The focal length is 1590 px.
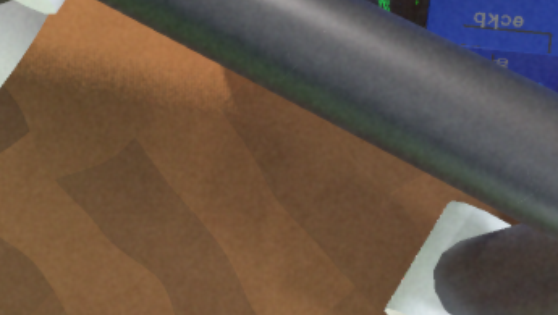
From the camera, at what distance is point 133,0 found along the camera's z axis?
65.6 centimetres

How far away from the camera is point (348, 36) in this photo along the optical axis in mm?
604

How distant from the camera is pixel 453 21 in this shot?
0.851 m

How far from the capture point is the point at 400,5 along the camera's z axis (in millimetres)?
930
